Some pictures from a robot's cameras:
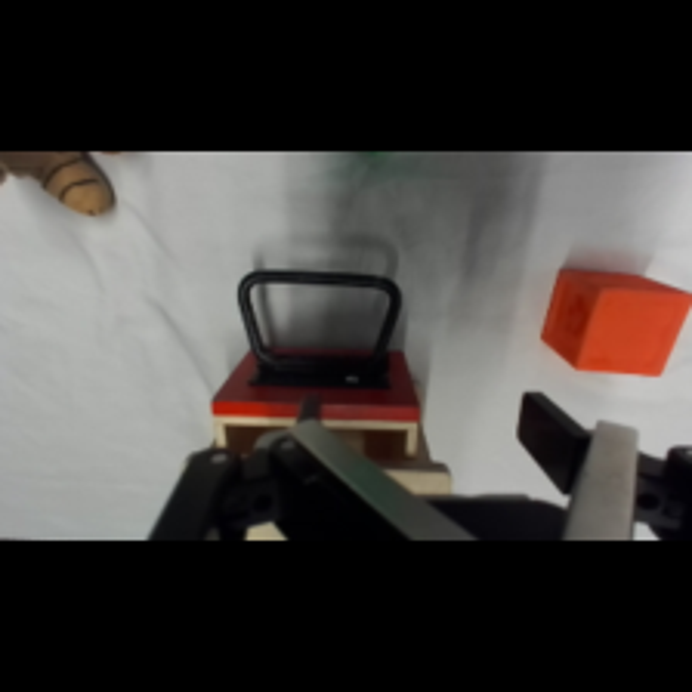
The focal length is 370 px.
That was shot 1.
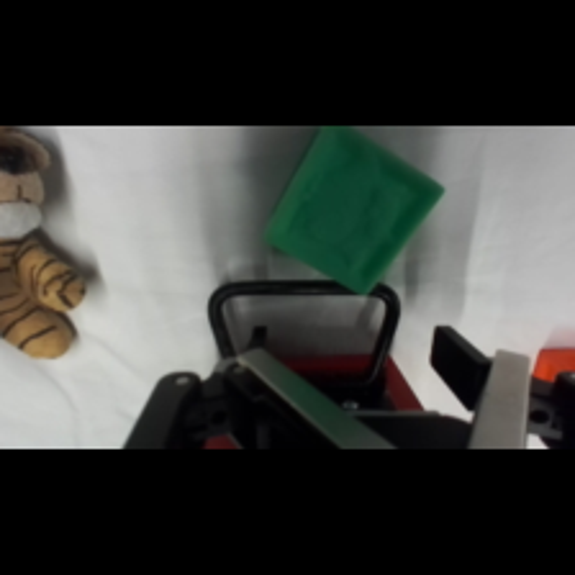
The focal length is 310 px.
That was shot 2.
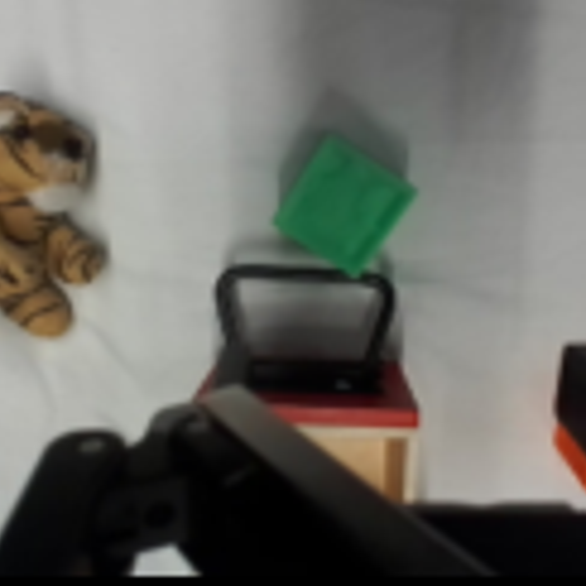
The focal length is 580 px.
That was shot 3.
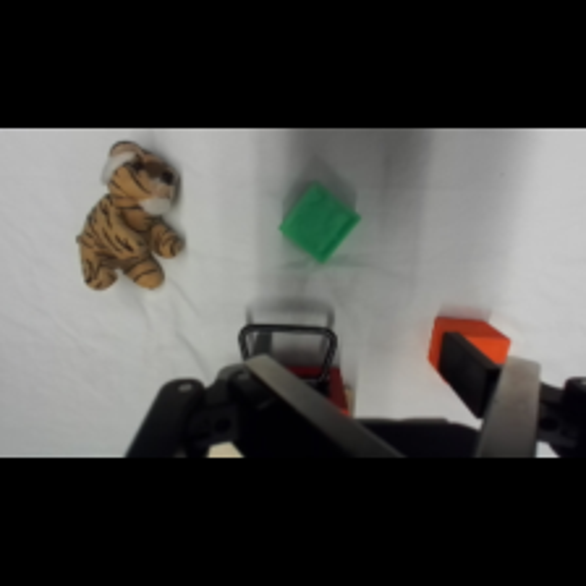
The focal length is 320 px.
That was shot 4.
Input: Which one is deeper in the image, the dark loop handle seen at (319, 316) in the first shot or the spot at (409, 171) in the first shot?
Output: I'd go with the dark loop handle seen at (319, 316) in the first shot.
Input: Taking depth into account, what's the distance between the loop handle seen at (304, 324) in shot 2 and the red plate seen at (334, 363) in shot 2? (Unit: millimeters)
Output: ~32 millimeters
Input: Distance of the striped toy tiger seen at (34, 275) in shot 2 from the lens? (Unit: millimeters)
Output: Estimated at 164 millimeters.
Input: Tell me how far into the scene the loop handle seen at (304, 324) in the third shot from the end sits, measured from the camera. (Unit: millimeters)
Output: The depth is 205 millimeters.
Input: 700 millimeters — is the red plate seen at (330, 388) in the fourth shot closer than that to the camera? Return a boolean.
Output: true
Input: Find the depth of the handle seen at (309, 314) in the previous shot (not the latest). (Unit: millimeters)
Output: 373 millimeters.
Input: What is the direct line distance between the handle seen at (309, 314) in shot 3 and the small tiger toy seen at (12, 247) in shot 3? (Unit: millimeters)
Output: 177 millimeters
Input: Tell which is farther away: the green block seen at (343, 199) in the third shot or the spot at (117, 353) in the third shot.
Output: The spot at (117, 353) in the third shot is more distant.
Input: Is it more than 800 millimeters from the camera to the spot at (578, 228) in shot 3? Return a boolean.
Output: false
